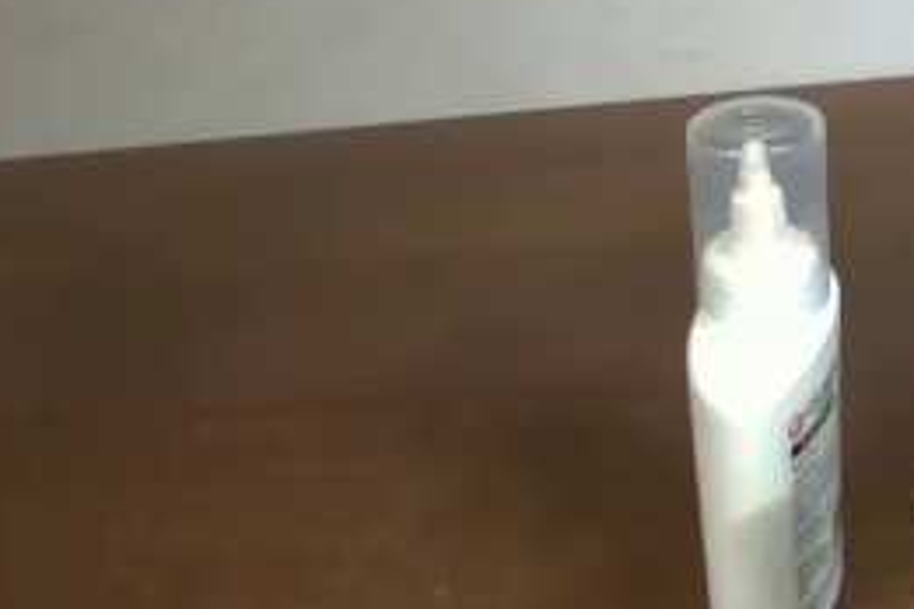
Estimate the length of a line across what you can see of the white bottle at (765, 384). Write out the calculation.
True size ≈ 3.4 cm
Endpoints: (688, 384), (838, 384)
Size in the image = 838 - 688 = 150 px
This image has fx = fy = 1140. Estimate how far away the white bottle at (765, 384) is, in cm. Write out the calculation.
Distance = focal length × true size / size in the image = 1140 × 3.4 / 150 = 25.8 cm
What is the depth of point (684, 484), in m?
0.362
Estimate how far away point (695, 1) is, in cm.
61.3
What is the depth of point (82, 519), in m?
0.398
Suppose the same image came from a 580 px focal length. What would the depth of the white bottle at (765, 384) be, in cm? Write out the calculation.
Distance = focal length × true size / size in the image = 580 × 3.4 / 150 = 13.1 cm
